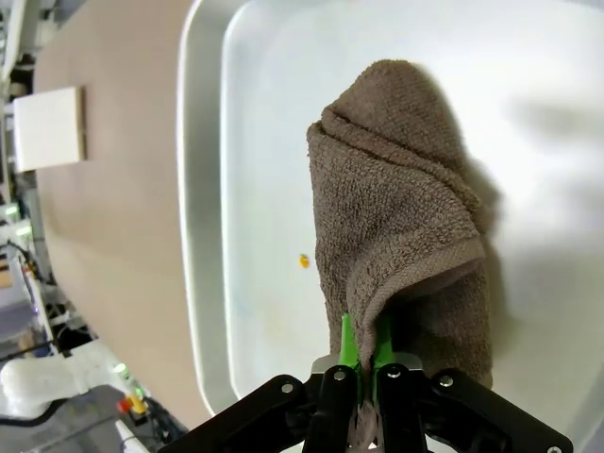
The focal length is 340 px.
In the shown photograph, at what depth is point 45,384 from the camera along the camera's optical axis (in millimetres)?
572

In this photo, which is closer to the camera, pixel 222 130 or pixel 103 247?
pixel 222 130

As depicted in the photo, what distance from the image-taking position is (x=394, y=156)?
127 millimetres

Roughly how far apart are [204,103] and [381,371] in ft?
0.62

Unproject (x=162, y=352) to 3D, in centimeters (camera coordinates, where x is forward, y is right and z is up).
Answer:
(37.1, -15.8, -13.6)

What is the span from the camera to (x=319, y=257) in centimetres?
15.2

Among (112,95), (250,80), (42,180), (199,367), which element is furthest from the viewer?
(42,180)

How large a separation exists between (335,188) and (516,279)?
0.09m

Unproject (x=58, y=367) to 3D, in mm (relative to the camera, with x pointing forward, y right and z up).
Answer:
(624, -555, -304)

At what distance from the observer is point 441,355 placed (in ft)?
0.44

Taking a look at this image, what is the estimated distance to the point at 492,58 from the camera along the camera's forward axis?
11.4 centimetres

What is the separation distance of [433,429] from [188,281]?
0.639 ft

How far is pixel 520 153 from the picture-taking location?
118 mm

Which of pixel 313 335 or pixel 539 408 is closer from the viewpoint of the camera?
pixel 539 408

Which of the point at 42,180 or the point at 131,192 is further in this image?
the point at 42,180

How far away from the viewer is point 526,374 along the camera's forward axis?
0.13 metres

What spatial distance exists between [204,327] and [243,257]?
0.226 feet

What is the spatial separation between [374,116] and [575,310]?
12.3 cm

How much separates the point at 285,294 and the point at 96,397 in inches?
157.88

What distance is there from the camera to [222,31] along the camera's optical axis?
19.6 centimetres

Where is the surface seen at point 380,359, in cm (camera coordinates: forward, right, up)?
(11.1, 2.9, -4.2)

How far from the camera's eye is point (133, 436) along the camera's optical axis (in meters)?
0.86

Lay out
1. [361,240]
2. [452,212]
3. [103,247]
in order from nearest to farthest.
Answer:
[452,212] < [361,240] < [103,247]
